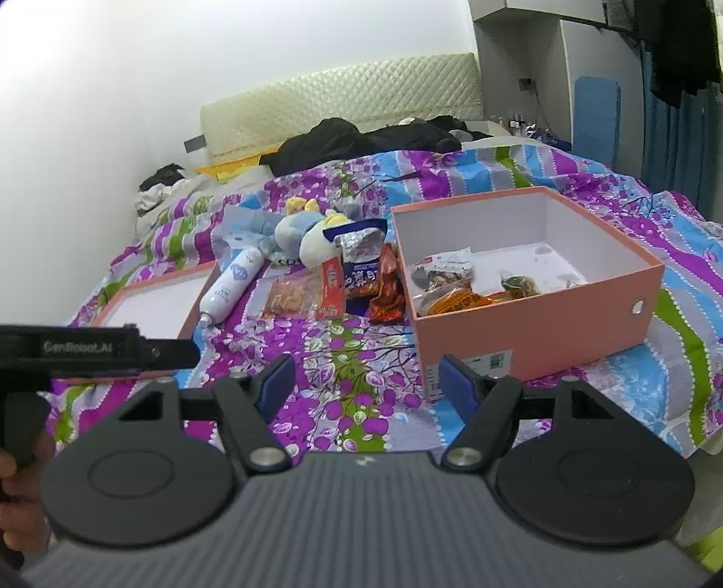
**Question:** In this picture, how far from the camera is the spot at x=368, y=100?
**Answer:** 188.1 centimeters

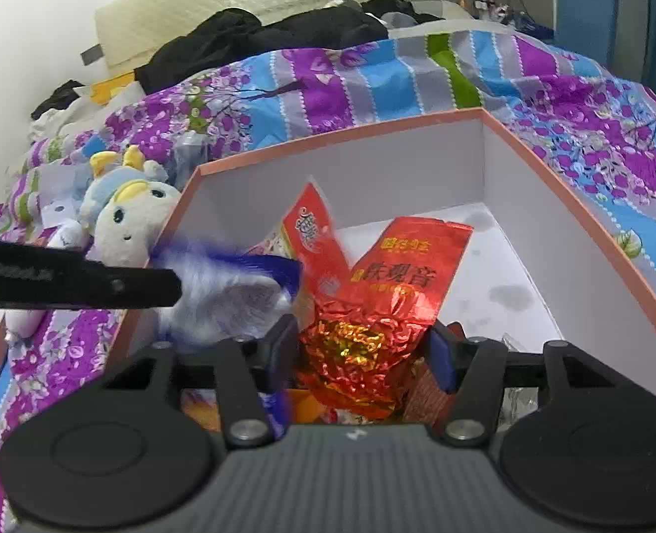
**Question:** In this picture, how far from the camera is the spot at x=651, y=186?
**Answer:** 32.9 centimeters

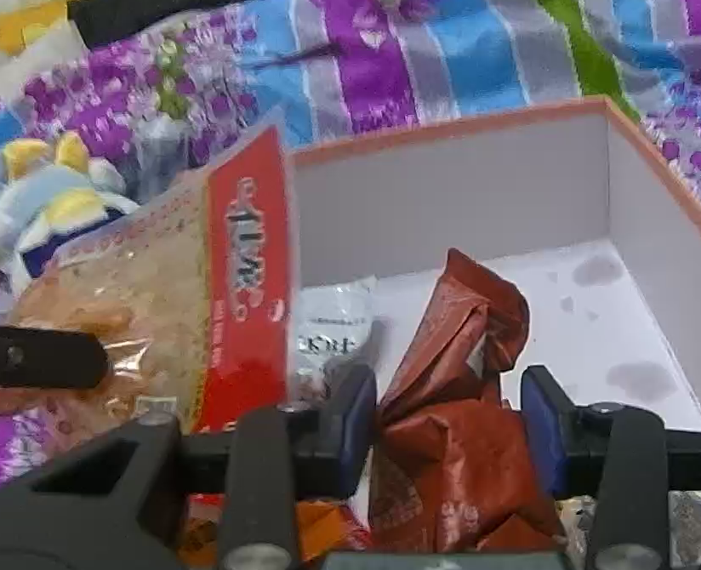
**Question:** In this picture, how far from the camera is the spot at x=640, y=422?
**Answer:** 8.9 centimeters

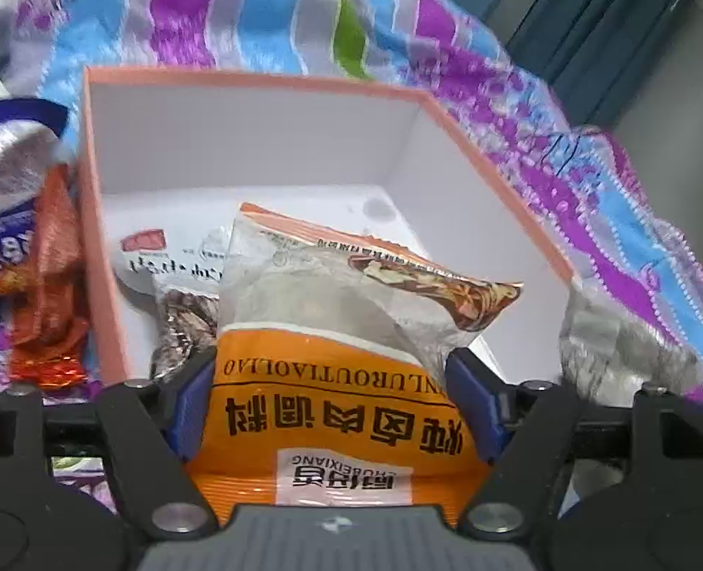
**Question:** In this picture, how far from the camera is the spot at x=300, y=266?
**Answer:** 13.3 centimeters

